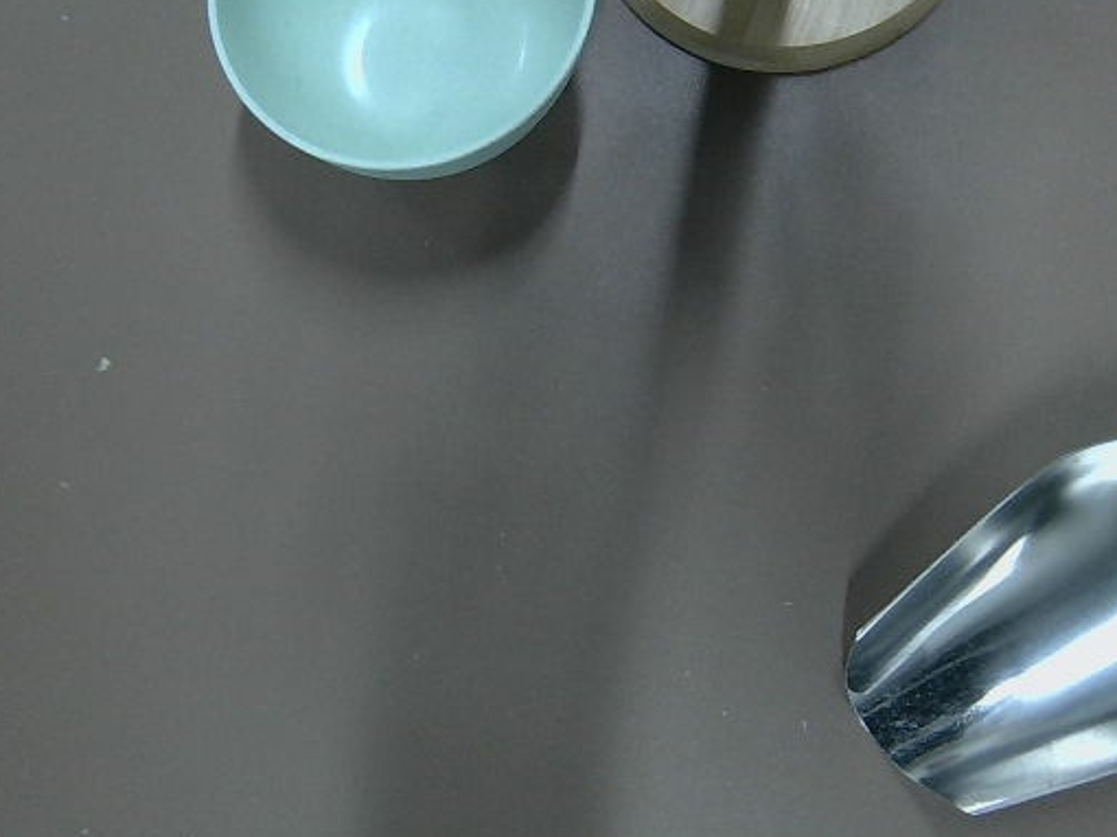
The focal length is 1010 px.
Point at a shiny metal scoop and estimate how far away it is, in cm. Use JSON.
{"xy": [1061, 654], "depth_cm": 33.2}
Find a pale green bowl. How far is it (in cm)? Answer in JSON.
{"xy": [399, 23], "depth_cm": 39.2}
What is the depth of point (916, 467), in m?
0.362
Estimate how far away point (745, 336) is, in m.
0.373
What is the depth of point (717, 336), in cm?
37.4
